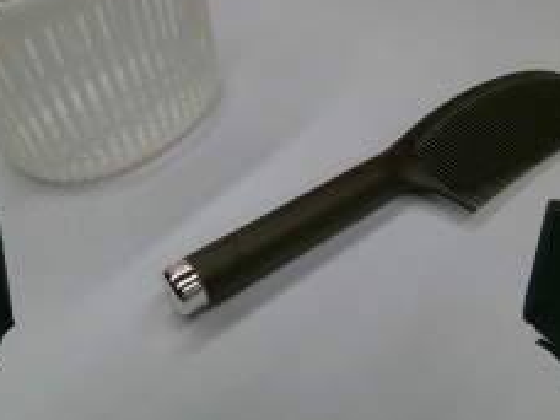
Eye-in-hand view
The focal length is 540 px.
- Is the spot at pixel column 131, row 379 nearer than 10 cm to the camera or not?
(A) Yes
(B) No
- B
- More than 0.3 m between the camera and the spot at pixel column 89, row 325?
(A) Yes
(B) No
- B
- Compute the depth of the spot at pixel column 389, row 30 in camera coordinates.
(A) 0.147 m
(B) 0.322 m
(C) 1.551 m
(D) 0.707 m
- B
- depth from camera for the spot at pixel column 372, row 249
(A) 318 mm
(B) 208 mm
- B
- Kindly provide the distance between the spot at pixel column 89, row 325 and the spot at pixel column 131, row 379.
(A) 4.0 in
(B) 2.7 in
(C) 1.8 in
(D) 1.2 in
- D
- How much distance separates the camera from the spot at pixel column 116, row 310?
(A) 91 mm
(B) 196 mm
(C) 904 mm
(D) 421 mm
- B
